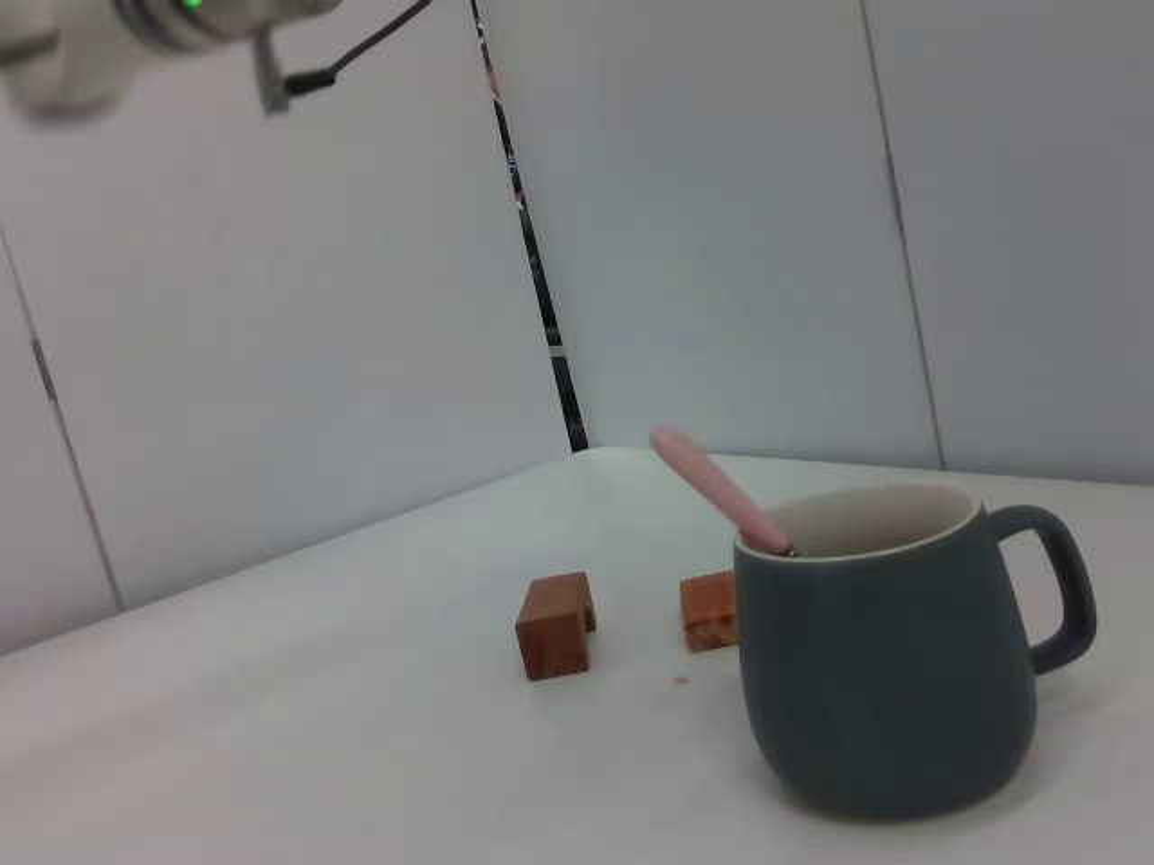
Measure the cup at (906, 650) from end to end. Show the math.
Physical size ≈ 12.7 cm
Edges: (742, 661), (1093, 639)
Size in the image = √((1093 - 742)² + (661 - 639)²) = 352 px
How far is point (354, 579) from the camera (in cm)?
76.3
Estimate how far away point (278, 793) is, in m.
0.458
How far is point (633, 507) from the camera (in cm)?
78.5
